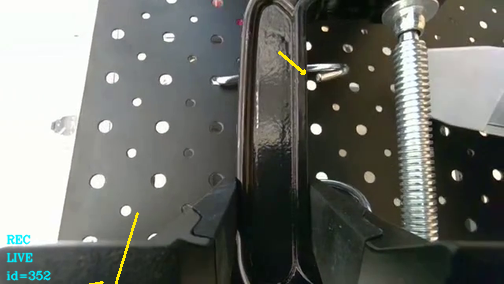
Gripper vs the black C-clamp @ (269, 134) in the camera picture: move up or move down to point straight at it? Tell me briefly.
Up, toward the black C-clamp @ (269, 134).
